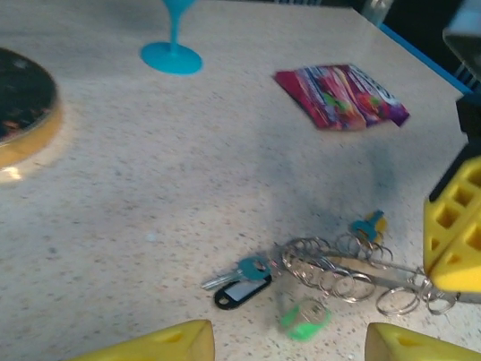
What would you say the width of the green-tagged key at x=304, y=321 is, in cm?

2.4 cm or so.

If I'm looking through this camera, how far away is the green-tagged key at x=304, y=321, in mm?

252 mm, roughly.

